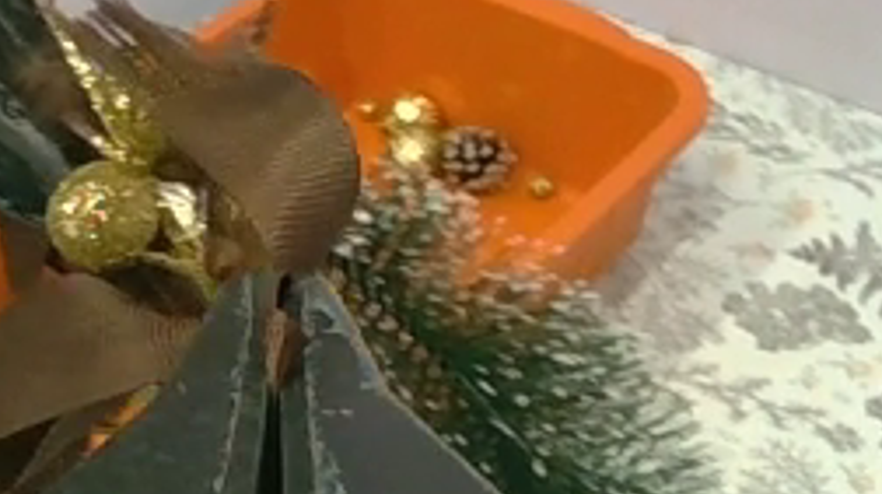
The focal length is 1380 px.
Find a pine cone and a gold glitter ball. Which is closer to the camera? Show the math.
Pine cone: pixel (477, 159), depth ≈ 81.7 cm
Gold glitter ball: pixel (106, 215), depth ≈ 16.7 cm
Compare the depths: 16.7 < 81.7
Closer: gold glitter ball
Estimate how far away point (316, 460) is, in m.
0.095
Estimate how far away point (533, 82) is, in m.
0.817
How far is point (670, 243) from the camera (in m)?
0.784
